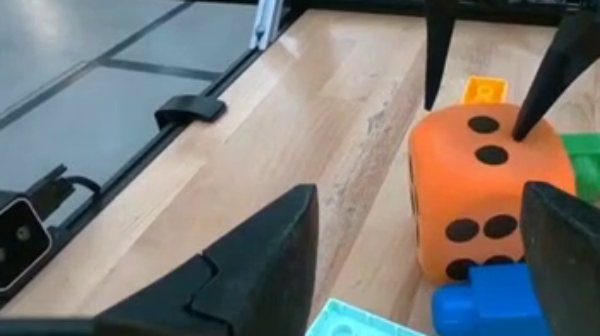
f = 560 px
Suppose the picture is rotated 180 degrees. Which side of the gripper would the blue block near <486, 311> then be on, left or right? Left
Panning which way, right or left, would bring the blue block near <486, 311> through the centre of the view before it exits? Right
